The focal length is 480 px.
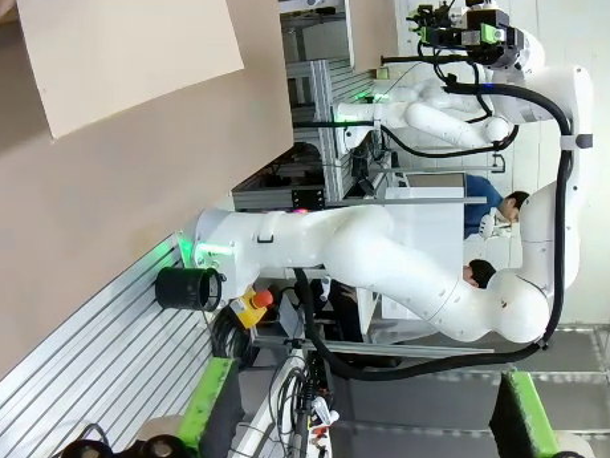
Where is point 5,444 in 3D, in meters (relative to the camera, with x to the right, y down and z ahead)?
(-0.397, 0.272, 0.500)

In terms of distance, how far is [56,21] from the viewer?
352 mm

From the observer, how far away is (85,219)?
52.3 centimetres

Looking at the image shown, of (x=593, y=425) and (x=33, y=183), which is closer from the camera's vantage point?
(x=33, y=183)

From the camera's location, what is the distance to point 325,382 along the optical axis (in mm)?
1301

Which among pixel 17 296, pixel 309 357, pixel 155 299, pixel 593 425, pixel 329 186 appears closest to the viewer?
pixel 17 296

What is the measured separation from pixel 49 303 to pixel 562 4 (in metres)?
3.817

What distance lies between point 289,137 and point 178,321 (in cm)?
50.3

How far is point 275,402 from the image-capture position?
106.3cm

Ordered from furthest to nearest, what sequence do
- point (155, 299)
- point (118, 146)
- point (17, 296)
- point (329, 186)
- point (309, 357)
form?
point (329, 186) > point (309, 357) > point (155, 299) > point (118, 146) > point (17, 296)

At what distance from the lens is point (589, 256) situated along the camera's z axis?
368.0cm

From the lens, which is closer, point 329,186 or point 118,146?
point 118,146

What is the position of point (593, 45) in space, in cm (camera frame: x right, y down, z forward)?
(218.3, -144.7, 304.8)

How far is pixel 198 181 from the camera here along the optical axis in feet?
2.488

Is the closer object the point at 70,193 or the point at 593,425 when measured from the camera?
the point at 70,193

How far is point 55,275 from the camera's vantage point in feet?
1.557

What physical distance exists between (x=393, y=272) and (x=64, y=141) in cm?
57.6

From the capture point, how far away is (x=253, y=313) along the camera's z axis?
40.71 inches

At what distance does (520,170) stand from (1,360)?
3726 mm

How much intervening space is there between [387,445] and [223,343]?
2.661 meters

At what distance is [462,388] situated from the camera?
12.091 ft

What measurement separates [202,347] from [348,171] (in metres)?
1.282

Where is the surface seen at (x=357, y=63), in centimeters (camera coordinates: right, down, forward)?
(20.1, -65.9, 182.6)
